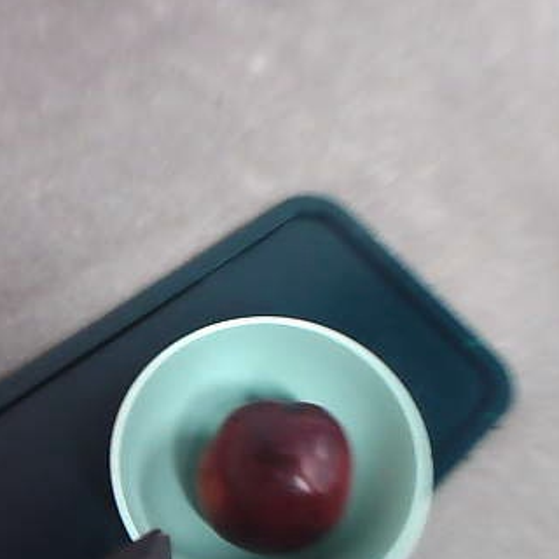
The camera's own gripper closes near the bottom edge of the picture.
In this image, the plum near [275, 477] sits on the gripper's left.
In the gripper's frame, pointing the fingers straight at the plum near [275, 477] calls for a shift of 5 cm to the left and 8 cm down.
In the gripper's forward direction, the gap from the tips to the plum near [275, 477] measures 16 cm.
